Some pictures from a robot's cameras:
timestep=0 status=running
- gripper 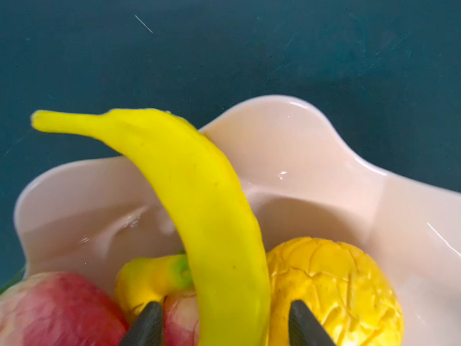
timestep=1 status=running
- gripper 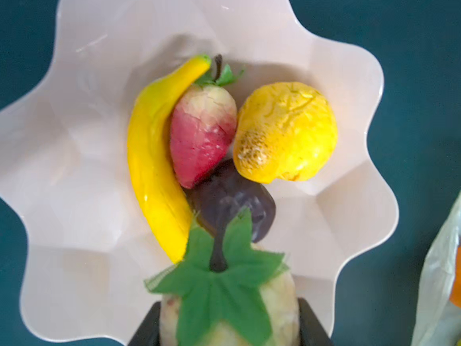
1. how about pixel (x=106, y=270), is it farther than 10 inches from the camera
No.
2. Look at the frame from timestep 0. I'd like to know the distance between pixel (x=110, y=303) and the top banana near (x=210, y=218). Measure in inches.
2.7
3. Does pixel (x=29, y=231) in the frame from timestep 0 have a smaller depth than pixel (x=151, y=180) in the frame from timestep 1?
Yes.
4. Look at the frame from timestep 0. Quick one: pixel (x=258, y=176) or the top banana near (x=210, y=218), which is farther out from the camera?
pixel (x=258, y=176)
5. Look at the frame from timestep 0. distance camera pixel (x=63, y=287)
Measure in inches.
4.0
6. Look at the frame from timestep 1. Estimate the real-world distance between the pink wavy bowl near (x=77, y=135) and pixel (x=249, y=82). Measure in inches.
4.9
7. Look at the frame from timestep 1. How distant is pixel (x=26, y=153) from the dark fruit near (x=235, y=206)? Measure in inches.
5.0
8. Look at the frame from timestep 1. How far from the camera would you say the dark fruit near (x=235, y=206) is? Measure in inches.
6.9
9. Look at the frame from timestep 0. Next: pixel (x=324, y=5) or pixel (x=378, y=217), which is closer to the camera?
pixel (x=378, y=217)
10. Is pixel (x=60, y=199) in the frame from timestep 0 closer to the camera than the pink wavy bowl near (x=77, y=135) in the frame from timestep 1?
Yes.
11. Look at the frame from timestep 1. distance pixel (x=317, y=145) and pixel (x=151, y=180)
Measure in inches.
4.3
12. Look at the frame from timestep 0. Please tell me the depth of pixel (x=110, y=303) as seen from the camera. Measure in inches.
4.6
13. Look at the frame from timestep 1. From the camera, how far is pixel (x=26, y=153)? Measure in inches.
6.0
